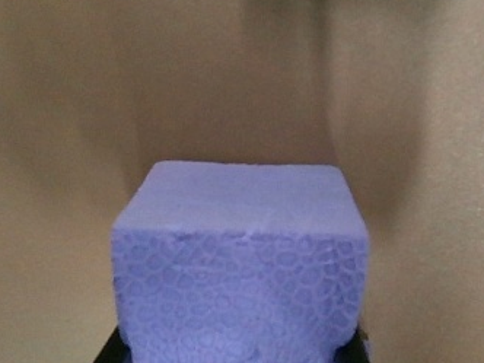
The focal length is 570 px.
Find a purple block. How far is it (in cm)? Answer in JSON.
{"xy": [239, 261], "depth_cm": 12.5}
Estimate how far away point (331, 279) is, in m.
0.126
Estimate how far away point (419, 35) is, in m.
0.167
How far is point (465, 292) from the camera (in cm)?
18.5
